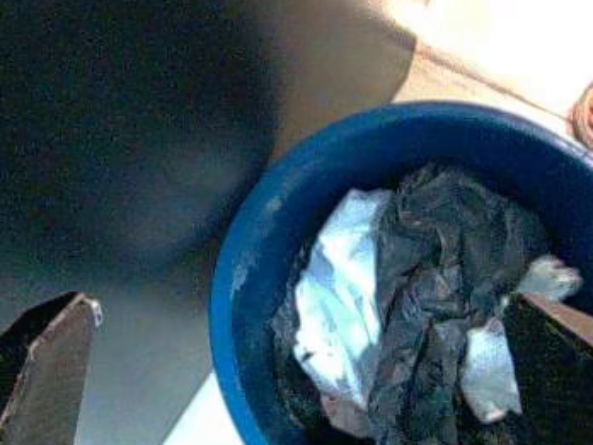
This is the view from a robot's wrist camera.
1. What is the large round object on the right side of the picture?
It's a blue bin or tub, open at the top.
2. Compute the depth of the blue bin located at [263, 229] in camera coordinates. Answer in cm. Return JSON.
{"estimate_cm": 48.5}
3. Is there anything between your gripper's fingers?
No, my gripper looks open and isn't holding anything.
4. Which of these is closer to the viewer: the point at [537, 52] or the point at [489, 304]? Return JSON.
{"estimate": "point at [489, 304]"}
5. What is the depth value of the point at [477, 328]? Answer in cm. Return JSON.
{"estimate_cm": 51.2}
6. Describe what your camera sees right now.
I'm looking down into a round blue container holding crumpled black and white material that looks like plastic bags or wrappers. A large dark shape fills the upper left, and bright light falls on the surface at the top right. Parts of my gripper show at the lower left and right edges.
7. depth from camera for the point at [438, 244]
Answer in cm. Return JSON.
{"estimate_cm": 52.9}
